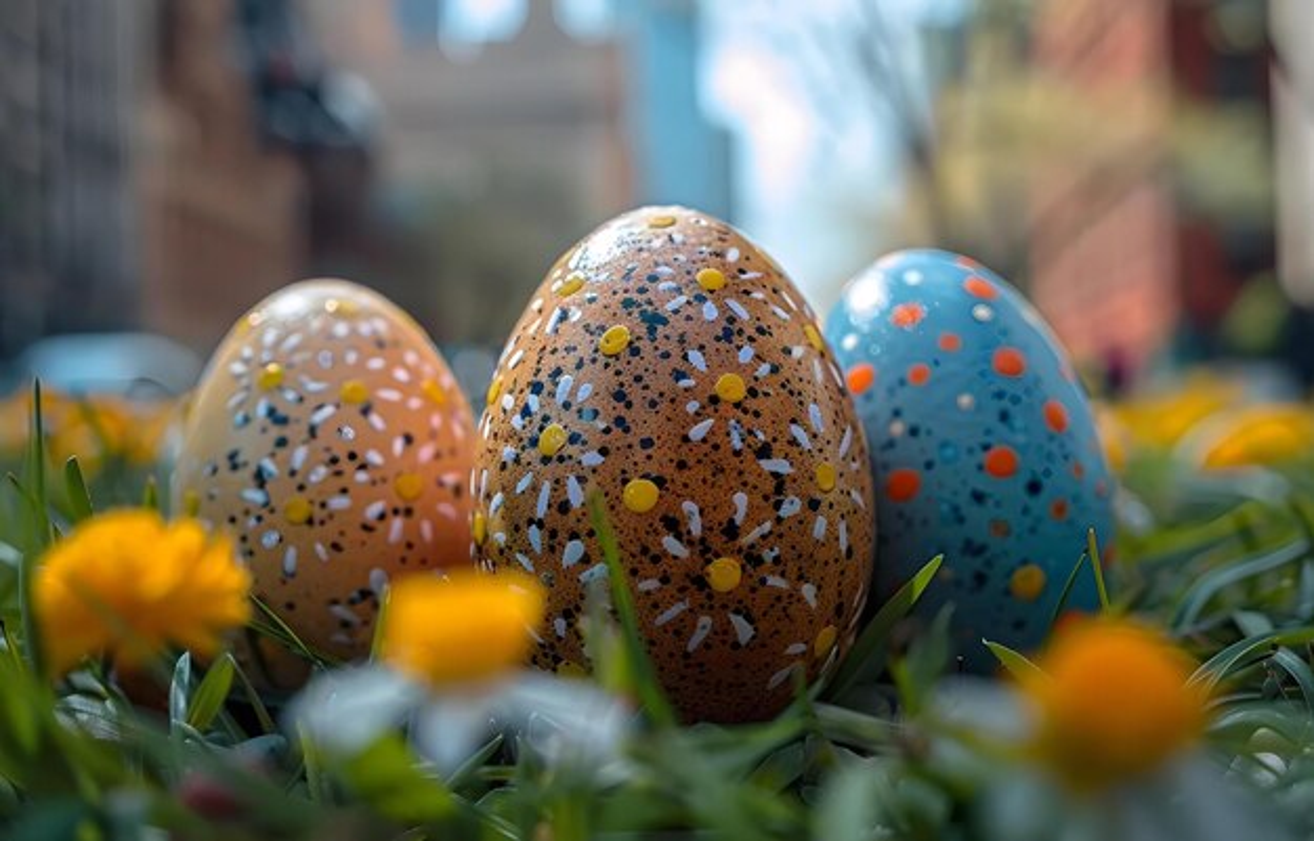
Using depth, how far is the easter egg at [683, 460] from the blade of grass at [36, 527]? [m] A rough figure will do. 0.08m
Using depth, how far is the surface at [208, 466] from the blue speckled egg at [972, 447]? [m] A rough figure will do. 0.10m
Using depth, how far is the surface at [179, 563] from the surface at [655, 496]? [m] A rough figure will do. 0.07m
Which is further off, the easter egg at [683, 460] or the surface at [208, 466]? The surface at [208, 466]
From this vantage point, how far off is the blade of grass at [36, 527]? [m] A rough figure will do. 0.25m
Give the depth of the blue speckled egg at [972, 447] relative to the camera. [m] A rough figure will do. 0.29m
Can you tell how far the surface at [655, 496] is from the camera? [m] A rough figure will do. 0.26m
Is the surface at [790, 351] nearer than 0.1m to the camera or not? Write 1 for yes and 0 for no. 0
